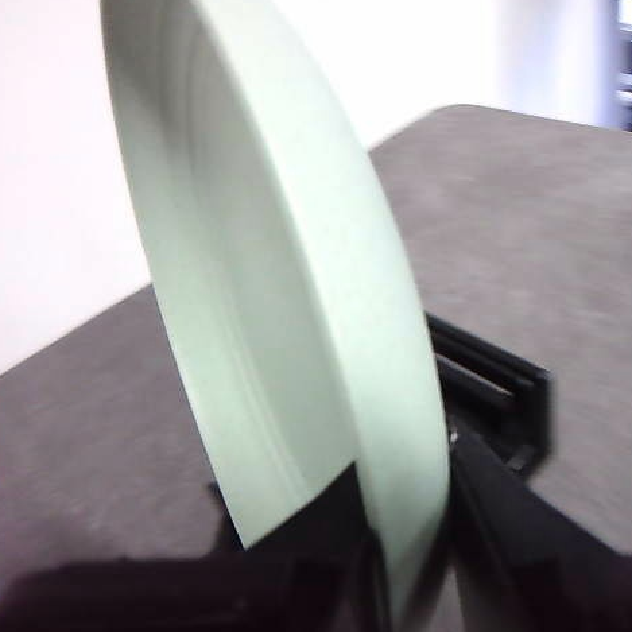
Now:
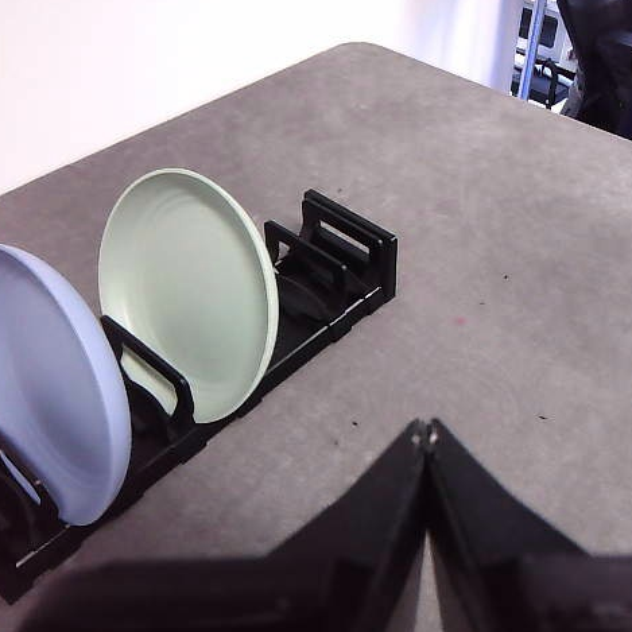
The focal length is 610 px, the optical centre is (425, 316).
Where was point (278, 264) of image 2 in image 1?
hidden
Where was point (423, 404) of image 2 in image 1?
out of view
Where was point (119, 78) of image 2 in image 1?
hidden
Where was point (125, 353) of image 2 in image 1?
hidden
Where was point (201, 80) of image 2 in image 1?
hidden
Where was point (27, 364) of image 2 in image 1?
out of view
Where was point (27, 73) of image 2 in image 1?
[57, 201]
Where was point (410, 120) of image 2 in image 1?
[528, 187]
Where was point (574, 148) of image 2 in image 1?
out of view
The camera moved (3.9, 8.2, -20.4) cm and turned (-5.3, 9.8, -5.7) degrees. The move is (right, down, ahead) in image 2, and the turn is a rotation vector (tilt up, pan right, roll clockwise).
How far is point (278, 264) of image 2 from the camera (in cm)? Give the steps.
Same point in image 1: hidden, so can't triangulate
Depth ≈ 62.7 cm
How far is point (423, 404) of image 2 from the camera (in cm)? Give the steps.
Same point in image 1: out of view, so can't triangulate
Depth ≈ 54.6 cm
